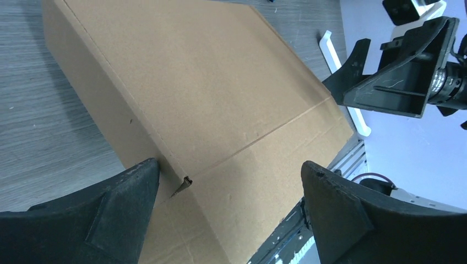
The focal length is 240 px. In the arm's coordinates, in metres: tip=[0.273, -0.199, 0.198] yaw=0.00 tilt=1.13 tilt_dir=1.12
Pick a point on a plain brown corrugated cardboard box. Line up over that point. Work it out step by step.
Plain brown corrugated cardboard box: pixel (203, 96)
Where the gripper would land: (213, 161)
Offset right in the image ≈ 0.008 m, after correcting for the viewing angle (in raw pixels, the point is left of the landing spot)
Offset up in the image ≈ 0.050 m
Image right, in the arm's axes = (cos(yaw), sin(yaw)) = (cos(0.00), sin(0.00)) = (1.000, 0.000)
Image up, in the arm's axes = (-sin(yaw), cos(yaw)) = (0.000, 1.000)
Move = offset right × image right + offset up × image up = 0.008 × (1.000, 0.000) + 0.050 × (0.000, 1.000) = (0.008, 0.050) m
Goal = tip + move = (0.273, -0.199) + (0.008, 0.050) = (0.281, -0.149) m
Distance to move = √(0.008² + 0.050²) = 0.051 m
Lined up before moving (within 0.02 m)? 0.051 ≥ 0.02, so no
